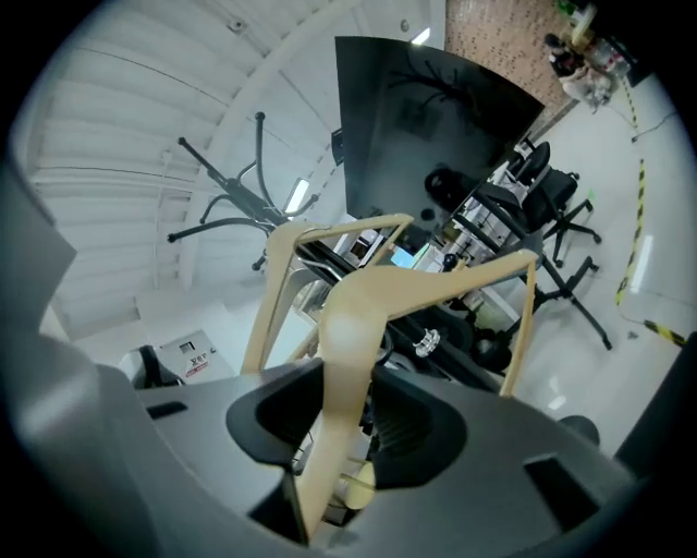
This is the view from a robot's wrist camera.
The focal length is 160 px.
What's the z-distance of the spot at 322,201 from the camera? 285.0 cm
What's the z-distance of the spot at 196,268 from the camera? 163.6 cm
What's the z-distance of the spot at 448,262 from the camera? 20.3 cm
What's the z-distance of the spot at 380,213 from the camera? 109.6 cm
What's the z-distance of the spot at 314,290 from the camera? 252.3 cm
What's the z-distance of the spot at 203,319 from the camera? 144.4 cm
